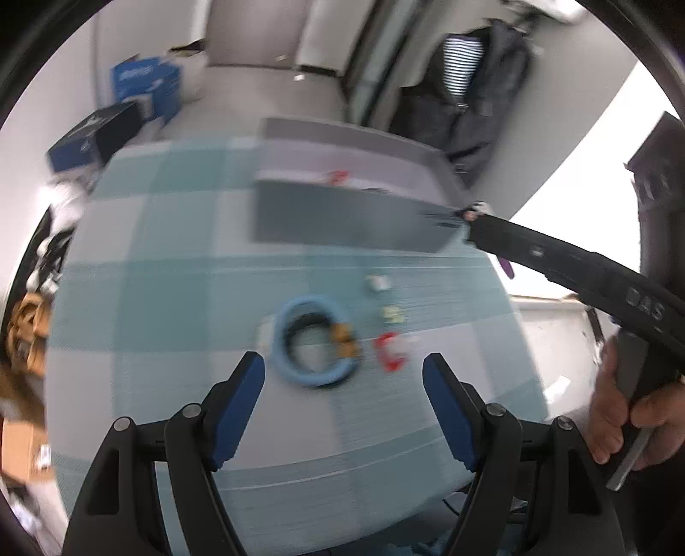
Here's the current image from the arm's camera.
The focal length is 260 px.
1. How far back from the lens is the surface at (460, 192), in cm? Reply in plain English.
The surface at (460, 192) sits 21.9 cm from the camera.
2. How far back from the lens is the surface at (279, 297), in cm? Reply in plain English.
The surface at (279, 297) sits 18.3 cm from the camera.
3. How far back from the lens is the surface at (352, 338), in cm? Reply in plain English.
The surface at (352, 338) sits 16.8 cm from the camera.
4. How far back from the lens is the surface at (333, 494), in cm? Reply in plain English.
The surface at (333, 494) sits 12.9 cm from the camera.
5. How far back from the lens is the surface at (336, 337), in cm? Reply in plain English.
The surface at (336, 337) sits 16.7 cm from the camera.
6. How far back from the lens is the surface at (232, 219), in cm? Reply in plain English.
The surface at (232, 219) sits 20.1 cm from the camera.
